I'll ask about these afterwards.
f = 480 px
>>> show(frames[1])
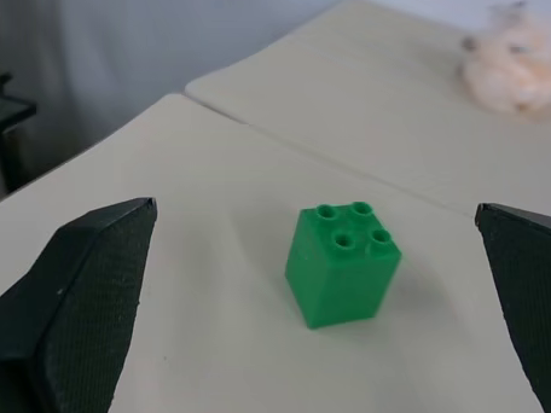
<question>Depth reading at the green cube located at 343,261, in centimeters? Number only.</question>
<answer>17.4</answer>
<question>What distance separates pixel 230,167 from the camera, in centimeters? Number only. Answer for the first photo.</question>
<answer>26.7</answer>
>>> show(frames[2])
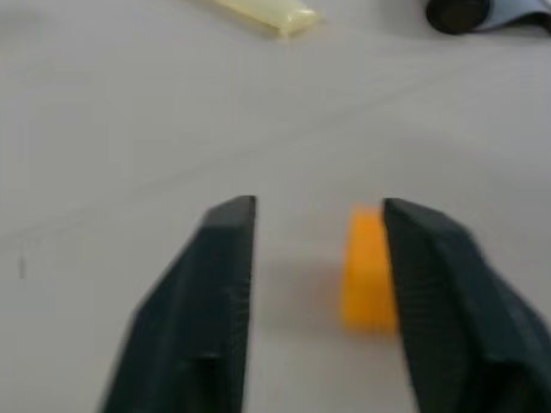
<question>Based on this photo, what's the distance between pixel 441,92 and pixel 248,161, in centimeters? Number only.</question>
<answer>13.4</answer>
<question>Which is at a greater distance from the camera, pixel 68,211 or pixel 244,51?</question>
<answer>pixel 244,51</answer>
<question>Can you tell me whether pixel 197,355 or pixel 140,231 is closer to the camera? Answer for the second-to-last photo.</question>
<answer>pixel 140,231</answer>
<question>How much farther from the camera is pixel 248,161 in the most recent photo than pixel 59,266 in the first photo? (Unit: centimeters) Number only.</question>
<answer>17.5</answer>
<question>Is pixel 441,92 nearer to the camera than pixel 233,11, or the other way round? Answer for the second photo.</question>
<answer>pixel 441,92</answer>
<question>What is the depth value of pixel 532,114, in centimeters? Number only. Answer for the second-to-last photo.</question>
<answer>37.0</answer>
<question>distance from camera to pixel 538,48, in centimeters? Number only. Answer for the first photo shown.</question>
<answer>39.7</answer>
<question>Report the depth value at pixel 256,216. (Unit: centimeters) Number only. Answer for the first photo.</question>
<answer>23.4</answer>
